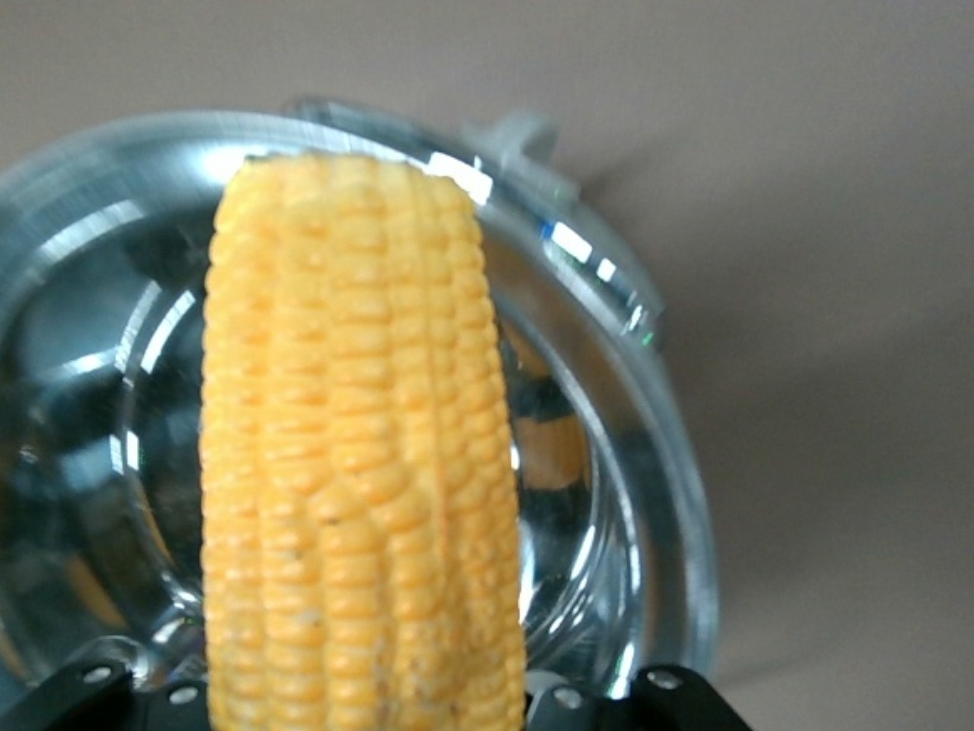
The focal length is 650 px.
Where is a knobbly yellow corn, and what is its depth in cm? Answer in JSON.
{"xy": [357, 485], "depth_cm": 9.7}
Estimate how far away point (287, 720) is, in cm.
9.4
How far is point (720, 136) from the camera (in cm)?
24.2
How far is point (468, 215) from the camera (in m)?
0.12
